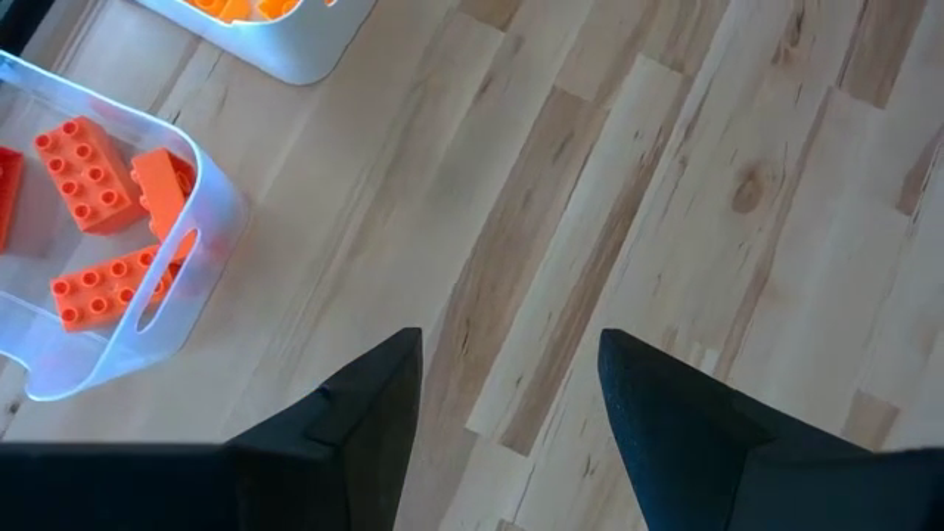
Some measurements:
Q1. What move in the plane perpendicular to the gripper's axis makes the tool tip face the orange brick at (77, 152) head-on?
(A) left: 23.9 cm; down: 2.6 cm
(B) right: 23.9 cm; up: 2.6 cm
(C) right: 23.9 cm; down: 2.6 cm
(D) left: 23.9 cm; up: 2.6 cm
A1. (D)

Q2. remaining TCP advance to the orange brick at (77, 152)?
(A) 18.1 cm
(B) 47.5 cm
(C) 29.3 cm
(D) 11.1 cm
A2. (A)

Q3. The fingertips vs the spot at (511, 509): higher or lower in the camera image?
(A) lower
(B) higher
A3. (B)

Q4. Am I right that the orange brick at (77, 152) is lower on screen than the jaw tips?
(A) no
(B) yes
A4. (A)

